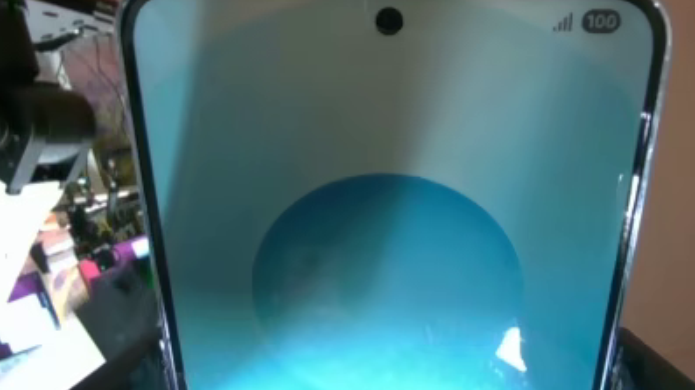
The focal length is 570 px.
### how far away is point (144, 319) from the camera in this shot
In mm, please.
391

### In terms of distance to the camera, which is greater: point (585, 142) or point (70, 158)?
point (70, 158)

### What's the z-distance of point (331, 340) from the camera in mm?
90

